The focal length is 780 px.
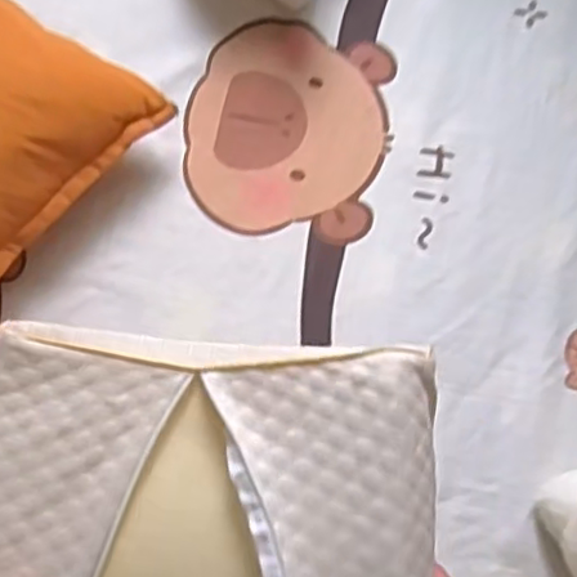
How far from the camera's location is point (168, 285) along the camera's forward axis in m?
0.693

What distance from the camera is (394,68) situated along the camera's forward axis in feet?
2.514

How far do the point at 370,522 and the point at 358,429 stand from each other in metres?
0.051

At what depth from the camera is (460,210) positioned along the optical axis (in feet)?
2.411

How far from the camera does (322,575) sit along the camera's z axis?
43.9cm

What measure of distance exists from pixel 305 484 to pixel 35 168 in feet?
1.171

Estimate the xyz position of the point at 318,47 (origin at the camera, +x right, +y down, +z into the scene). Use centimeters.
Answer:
(2.7, -23.5, 76.3)

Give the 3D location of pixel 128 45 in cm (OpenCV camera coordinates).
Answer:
(-15.6, -23.4, 74.0)

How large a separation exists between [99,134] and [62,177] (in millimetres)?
48

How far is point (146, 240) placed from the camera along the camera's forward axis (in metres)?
0.701

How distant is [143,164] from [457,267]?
303 millimetres

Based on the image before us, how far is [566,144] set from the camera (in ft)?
2.488

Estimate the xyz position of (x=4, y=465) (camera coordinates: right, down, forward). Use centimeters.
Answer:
(-17.3, 10.7, 46.1)

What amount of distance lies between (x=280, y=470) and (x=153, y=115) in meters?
0.359

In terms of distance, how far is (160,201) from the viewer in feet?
2.332

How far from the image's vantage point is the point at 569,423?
0.700 metres

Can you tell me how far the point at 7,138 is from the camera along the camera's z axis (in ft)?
2.034

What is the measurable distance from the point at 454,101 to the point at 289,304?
259 millimetres
